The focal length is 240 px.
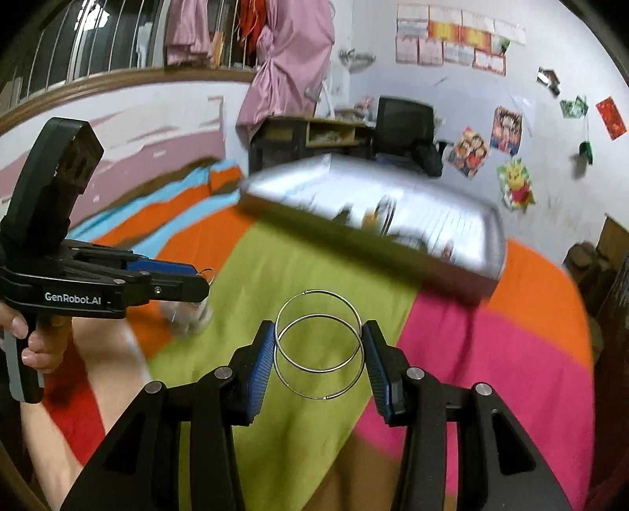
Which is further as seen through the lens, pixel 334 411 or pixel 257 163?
pixel 257 163

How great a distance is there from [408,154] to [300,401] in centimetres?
162.5

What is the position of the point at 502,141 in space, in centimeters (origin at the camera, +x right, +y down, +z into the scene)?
(146.1, -97.2, 128.3)

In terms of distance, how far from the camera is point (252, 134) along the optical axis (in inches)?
44.17

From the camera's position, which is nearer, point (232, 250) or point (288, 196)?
point (232, 250)

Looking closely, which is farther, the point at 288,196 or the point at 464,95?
the point at 464,95

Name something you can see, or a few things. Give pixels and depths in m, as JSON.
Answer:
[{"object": "hair clip", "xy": [189, 315], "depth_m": 0.236}]

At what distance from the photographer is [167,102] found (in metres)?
0.719

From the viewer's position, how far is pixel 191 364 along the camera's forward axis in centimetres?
22.3

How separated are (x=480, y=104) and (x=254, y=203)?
203.4cm

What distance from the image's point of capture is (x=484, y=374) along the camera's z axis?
0.162m

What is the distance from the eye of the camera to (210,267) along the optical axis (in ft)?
0.971

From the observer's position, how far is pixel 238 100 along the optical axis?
1.026 meters

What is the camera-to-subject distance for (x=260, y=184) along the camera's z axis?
375mm

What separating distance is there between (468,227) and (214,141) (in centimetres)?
118.1

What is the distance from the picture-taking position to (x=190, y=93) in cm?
78.8

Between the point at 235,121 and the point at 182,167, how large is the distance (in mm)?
395

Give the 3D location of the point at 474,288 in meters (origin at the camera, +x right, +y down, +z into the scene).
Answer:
(0.146, 0.022, 0.189)
